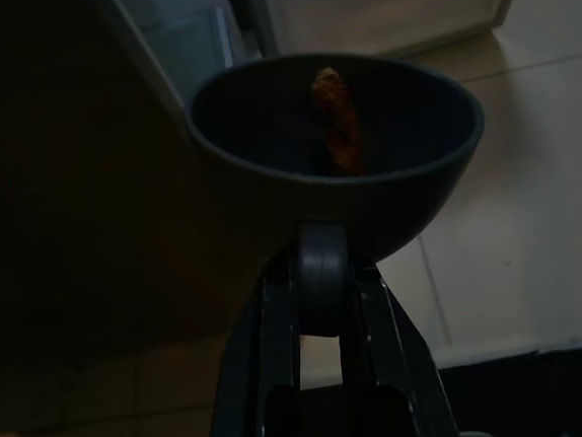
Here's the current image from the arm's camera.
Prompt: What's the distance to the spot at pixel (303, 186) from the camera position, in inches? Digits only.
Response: 3.8

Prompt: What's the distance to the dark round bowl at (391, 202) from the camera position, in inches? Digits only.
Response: 4.0

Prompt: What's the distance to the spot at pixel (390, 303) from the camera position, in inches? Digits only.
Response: 3.2

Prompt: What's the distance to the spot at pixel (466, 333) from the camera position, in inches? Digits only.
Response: 25.7

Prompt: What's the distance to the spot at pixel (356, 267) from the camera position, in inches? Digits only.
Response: 3.8

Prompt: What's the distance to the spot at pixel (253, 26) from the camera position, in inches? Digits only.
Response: 26.2

